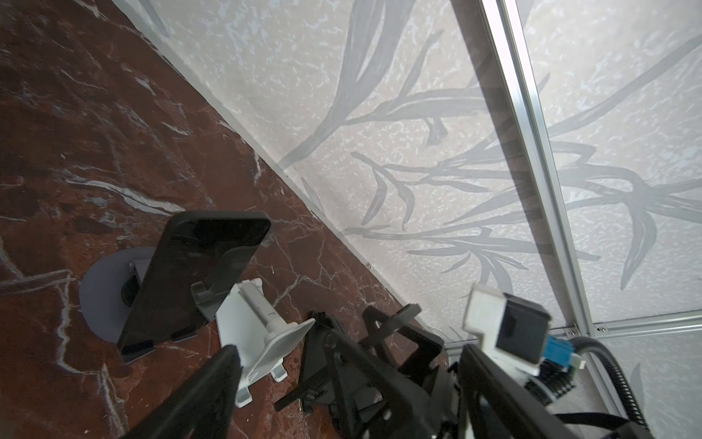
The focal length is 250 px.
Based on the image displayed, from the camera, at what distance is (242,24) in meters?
0.352

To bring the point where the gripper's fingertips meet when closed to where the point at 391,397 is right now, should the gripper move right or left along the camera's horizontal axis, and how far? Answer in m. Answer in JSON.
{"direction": "right", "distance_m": 0.026}

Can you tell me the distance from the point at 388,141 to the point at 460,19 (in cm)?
18.0

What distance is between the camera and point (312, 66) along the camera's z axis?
0.376 metres

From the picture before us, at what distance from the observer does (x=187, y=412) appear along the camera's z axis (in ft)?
0.217

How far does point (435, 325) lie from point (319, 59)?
78.0cm

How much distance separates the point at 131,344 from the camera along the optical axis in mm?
195

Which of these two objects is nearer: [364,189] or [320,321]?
[320,321]

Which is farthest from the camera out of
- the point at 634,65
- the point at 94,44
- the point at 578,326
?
the point at 578,326

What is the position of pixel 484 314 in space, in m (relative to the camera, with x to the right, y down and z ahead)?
(0.088, 0.059, 0.161)

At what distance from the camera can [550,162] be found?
374 millimetres

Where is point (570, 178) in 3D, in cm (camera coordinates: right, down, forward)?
(38.7, -6.6, 43.0)

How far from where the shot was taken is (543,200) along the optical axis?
41.9 centimetres

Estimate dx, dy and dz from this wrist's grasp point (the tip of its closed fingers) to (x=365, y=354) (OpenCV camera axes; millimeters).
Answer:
(12, 40, 82)

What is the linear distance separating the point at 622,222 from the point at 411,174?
413 mm

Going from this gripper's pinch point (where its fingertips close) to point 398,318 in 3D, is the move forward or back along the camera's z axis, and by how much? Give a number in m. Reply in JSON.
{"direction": "forward", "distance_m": 0.092}

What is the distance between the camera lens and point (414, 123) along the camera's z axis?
1.347ft

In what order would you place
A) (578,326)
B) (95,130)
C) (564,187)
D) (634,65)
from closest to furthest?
(95,130) → (634,65) → (564,187) → (578,326)

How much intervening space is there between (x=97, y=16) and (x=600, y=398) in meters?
1.157

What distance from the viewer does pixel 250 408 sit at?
28.6cm

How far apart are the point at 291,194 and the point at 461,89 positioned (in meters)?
0.327

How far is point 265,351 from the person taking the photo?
0.778 feet

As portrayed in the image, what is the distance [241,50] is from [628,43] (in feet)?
1.706

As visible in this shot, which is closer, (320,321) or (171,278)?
(171,278)

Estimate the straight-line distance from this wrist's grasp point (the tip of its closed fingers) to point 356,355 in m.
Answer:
0.092

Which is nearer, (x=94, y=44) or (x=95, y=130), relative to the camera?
(x=95, y=130)

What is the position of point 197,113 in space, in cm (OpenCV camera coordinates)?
(-22.5, -14.5, 36.4)
